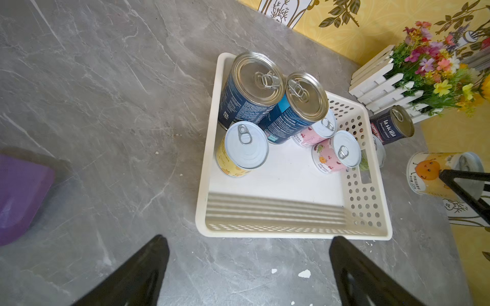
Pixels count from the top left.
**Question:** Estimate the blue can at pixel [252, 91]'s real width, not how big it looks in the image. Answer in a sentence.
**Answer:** The true width of the blue can at pixel [252, 91] is 7.9cm.

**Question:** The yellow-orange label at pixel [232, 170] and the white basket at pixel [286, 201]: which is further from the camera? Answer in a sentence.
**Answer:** Looking at the yellow-orange label at pixel [232, 170] and the white basket at pixel [286, 201], the one further back is the white basket.

